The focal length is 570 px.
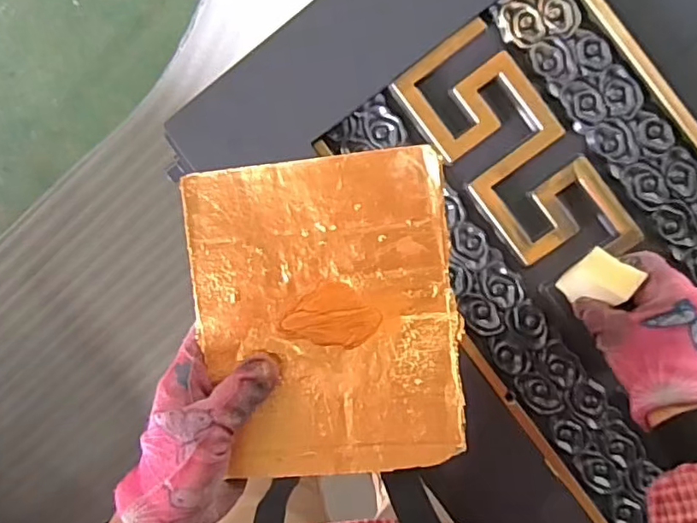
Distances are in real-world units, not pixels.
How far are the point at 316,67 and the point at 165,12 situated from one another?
80.9 cm

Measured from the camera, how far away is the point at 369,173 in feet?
1.000

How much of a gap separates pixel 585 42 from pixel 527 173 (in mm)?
119

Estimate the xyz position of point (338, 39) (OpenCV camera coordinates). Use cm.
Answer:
(-1.1, -20.7, 54.0)

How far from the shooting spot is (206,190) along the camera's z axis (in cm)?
30.4

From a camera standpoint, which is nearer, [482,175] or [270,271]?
[270,271]

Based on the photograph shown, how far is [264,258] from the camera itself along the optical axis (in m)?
0.310

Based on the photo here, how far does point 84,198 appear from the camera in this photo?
3.836 ft

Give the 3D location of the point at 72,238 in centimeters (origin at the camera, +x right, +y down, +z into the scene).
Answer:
(-60.8, -5.0, 119.2)

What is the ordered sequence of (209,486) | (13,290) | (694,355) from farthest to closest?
(13,290) → (694,355) → (209,486)

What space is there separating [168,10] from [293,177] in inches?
41.80

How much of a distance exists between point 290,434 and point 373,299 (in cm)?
9.0

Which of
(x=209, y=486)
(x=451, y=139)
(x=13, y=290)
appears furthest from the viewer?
(x=13, y=290)

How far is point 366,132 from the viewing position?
52.7 centimetres

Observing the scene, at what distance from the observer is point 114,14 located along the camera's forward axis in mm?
1177

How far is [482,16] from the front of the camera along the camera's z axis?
1.711ft

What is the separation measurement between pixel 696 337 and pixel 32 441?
4.128 feet

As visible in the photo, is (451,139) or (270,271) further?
(451,139)

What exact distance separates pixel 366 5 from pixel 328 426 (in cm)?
39.4

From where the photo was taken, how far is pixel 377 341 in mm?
315

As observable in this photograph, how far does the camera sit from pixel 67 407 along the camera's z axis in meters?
1.212

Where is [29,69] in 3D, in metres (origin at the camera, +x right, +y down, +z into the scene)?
(-0.696, -0.418, 1.178)

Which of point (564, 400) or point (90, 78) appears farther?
point (90, 78)
